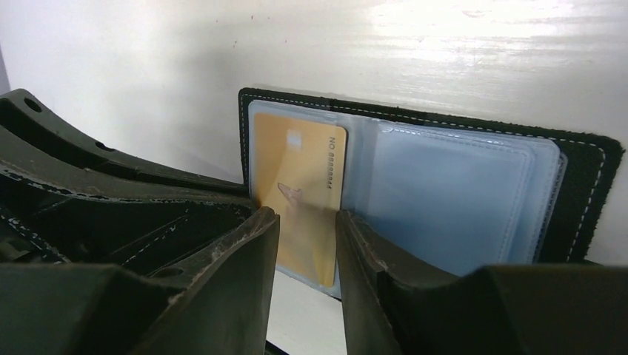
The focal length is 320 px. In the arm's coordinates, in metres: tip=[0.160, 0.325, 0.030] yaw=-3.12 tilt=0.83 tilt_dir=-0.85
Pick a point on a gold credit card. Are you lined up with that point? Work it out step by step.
Gold credit card: pixel (299, 146)
Where the gripper would land if lowered vertically: (324, 205)
Error right in the picture ≈ -0.014 m
Error up in the picture ≈ 0.029 m
Picture right, in the arm's axes = (cos(yaw), sin(yaw)) = (cos(-3.12), sin(-3.12)) = (-1.000, -0.022)
Picture up, in the arm's axes = (-sin(yaw), cos(yaw)) = (0.022, -1.000)
Move = error right * picture right + error up * picture up = -0.014 * (-1.000, -0.022) + 0.029 * (0.022, -1.000) = (0.015, -0.029) m
New position = tip + move = (0.160, 0.325) + (0.015, -0.029) = (0.175, 0.296) m
Distance to move = sqrt(0.015^2 + (-0.029)^2) = 0.033 m
Lined up (within 0.02 m)? 0.033 >= 0.02, so no
